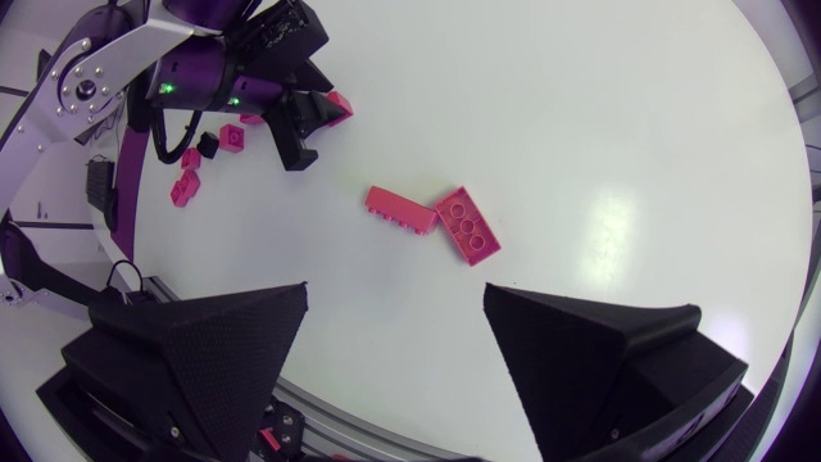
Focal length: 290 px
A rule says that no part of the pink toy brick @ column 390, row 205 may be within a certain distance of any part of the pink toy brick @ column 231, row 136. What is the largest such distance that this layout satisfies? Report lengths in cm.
21.3 cm
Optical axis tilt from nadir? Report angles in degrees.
15 degrees
